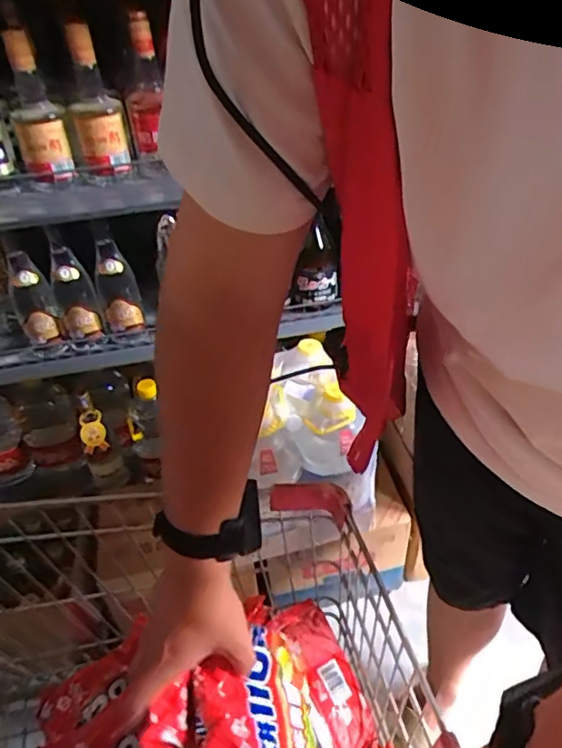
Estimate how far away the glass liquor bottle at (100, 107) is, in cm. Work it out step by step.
Opposite edges: (73, 21), (111, 171)
Actual size ≈ 24.2 cm
Apparent size = √((111 − 73)² + (171 − 21)²) = 155 px
Focal length ≈ 550 px
Depth = focal length × actual size ÷ apparent size = 550 × 24.2 ÷ 155 = 85.9 cm
